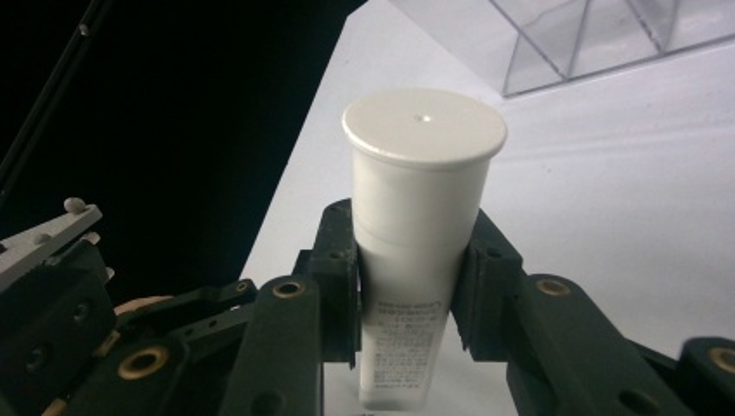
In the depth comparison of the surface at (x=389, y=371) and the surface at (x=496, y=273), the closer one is the surface at (x=496, y=273).
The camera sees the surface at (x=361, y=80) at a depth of 42cm.
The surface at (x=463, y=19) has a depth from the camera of 18cm.
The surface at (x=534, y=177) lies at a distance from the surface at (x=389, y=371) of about 13cm.
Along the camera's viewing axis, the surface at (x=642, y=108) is 16cm out.
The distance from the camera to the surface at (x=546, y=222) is 17cm.
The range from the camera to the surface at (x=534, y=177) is 19cm.
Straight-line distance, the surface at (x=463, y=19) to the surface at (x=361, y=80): 26cm.
